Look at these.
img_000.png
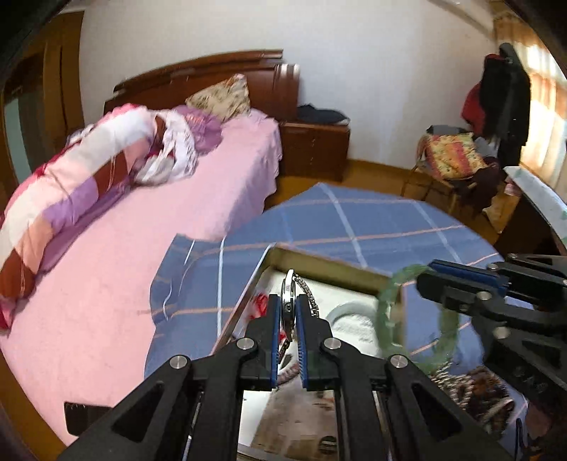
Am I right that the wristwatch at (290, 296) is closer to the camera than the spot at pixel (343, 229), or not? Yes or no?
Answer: yes
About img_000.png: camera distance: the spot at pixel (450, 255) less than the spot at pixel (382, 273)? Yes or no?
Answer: no
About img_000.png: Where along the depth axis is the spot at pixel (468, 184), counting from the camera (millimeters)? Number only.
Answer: 922
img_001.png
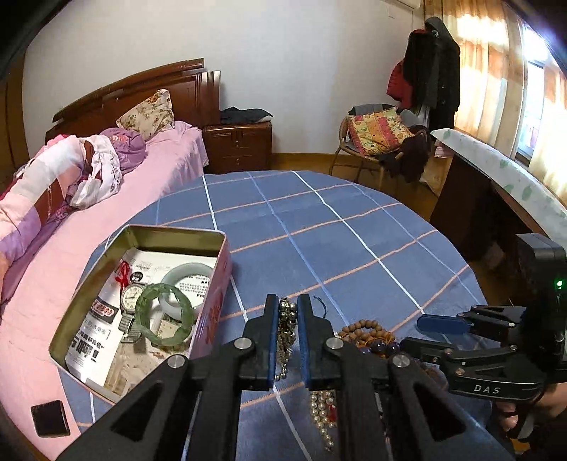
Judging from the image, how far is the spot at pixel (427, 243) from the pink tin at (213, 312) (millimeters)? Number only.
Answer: 319
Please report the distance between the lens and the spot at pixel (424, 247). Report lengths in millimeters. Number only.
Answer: 290
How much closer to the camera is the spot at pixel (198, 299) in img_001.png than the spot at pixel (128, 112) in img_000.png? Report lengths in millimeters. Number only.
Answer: 356
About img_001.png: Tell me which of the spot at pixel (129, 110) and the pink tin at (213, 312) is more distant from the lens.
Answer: spot at pixel (129, 110)
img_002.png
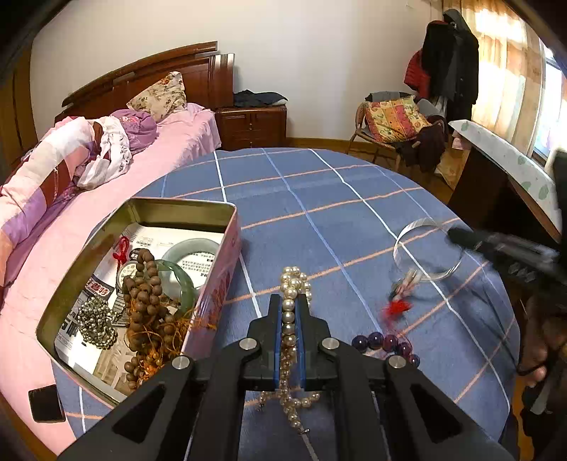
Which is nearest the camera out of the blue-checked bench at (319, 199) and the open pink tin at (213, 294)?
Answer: open pink tin
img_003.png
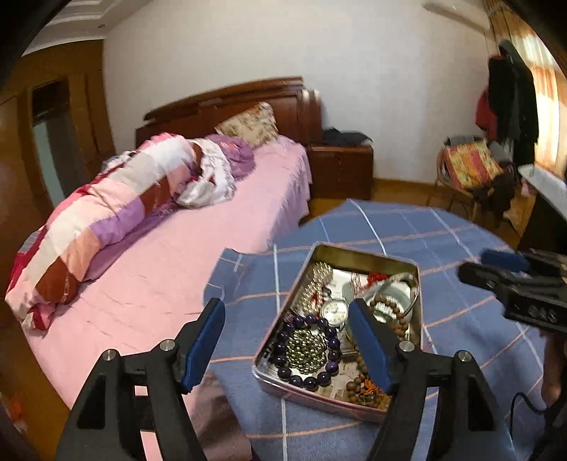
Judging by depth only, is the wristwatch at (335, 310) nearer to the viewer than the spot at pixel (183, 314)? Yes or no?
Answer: yes
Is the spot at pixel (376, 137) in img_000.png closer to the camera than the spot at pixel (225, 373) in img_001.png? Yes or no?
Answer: no
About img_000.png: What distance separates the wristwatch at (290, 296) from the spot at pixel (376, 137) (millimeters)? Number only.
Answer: 2128
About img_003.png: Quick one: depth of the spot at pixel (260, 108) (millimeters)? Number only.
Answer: 1499
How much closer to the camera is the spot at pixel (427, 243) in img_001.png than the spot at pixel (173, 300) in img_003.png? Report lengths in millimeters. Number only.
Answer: 173
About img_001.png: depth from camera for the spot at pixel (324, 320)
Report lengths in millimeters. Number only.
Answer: 97
